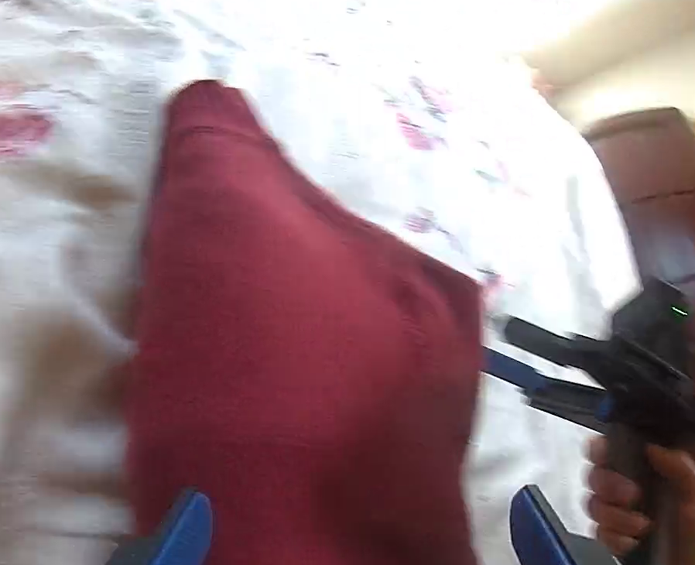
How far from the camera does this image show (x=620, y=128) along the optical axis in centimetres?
157.8

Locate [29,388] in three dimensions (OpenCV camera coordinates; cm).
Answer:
(-13.9, 3.9, 17.0)

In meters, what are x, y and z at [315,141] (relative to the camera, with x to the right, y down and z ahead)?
(-0.033, -0.146, 0.476)

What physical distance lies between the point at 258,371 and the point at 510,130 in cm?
108.6

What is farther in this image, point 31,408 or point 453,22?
point 453,22

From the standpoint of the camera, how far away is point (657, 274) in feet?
3.958

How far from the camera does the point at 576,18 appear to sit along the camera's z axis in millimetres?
1721

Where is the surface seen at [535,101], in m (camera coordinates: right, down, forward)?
(0.563, -0.580, 1.318)

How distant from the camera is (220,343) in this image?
0.696 ft

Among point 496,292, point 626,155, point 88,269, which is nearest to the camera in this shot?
point 88,269

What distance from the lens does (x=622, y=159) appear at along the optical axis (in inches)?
58.98

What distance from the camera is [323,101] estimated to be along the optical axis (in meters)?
0.541

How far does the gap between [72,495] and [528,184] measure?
1.013 m

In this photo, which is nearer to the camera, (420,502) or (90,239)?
(90,239)

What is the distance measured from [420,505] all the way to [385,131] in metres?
0.482

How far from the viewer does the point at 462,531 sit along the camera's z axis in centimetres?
28.1

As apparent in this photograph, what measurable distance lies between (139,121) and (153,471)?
0.772 feet

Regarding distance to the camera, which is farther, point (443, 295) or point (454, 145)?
point (454, 145)

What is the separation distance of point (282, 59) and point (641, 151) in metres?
1.498

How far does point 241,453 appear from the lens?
0.640 feet

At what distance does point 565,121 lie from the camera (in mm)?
1352

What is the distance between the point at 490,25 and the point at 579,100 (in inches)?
22.99

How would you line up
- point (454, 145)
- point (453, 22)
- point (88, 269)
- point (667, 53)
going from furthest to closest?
1. point (667, 53)
2. point (453, 22)
3. point (454, 145)
4. point (88, 269)
